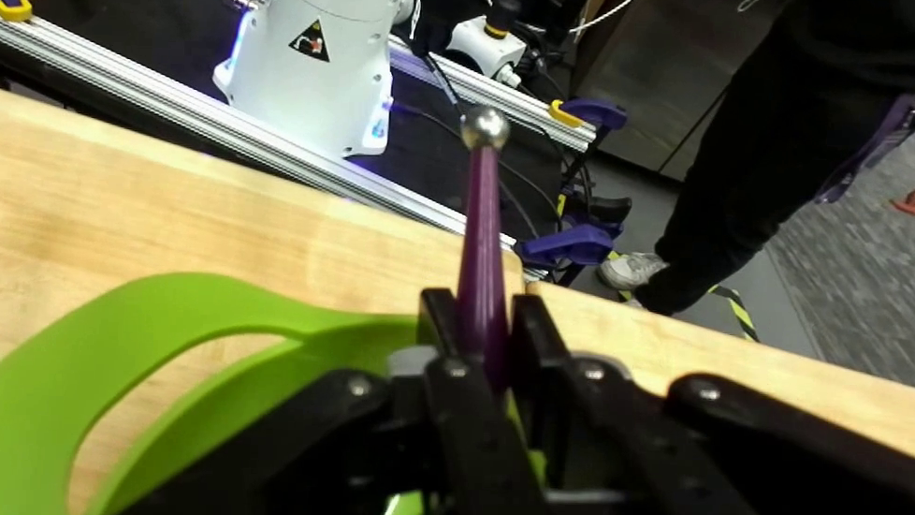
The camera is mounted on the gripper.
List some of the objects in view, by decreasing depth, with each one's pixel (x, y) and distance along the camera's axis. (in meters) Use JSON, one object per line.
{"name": "purple clamp", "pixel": [608, 116], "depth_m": 0.791}
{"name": "purple clamp", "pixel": [583, 244], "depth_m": 0.595}

